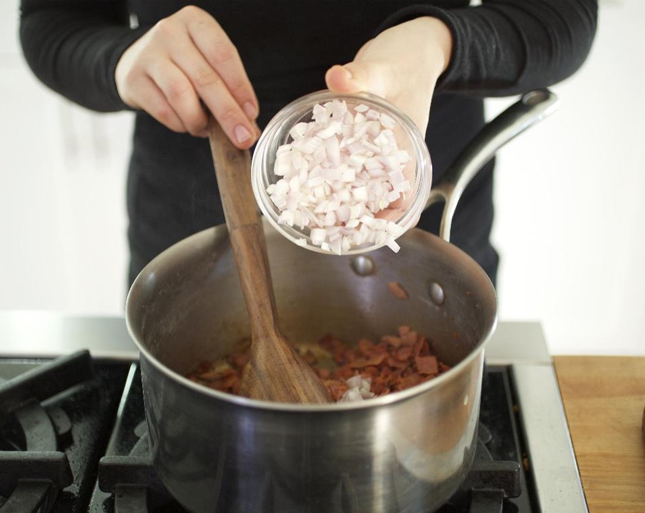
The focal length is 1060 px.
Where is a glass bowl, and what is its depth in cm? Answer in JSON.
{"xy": [390, 214], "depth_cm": 63.6}
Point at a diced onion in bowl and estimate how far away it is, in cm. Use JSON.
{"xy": [341, 177], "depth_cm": 61.2}
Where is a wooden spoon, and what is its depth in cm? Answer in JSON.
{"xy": [257, 286], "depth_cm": 64.8}
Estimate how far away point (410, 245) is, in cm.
66.5
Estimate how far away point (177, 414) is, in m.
0.531
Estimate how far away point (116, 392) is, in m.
0.673
